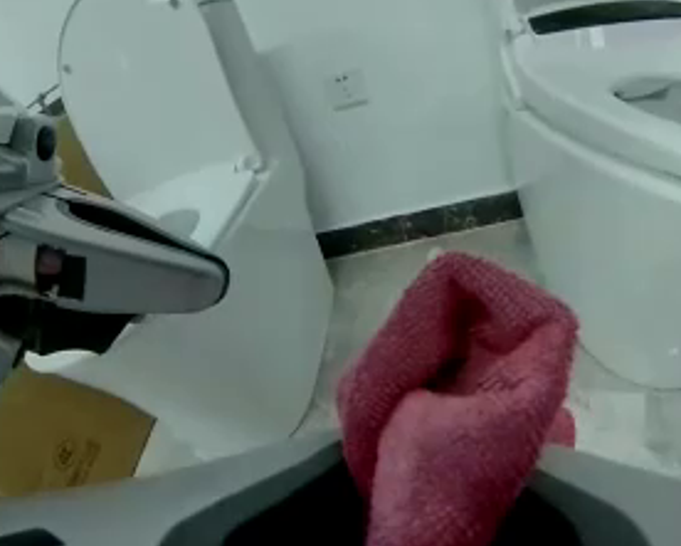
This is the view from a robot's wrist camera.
From where the camera sits, does the cloth at (x=460, y=371) lie nearer than the point at (x=87, y=147)? Answer yes or no.
Yes
Checking: how far is the point at (x=605, y=154) from my camera right now?
Its depth is about 325mm.
Does the camera see the point at (x=484, y=231) from a shorter distance than the point at (x=102, y=431)? Answer yes or no.
No
The point at (x=289, y=319) is how far from the camera?
718mm from the camera.
how far is it the cloth at (x=460, y=371) to the point at (x=289, y=319)
My estimate is 654mm.
Given 960mm, is the point at (x=650, y=369) nearer the camera than that? Answer yes or no.
Yes
Guess how far the point at (x=620, y=421) is from the lens.
Approximately 476mm.
Find the real distance, not the image one, between the point at (x=102, y=431) and the point at (x=484, y=231).
1032mm or so.
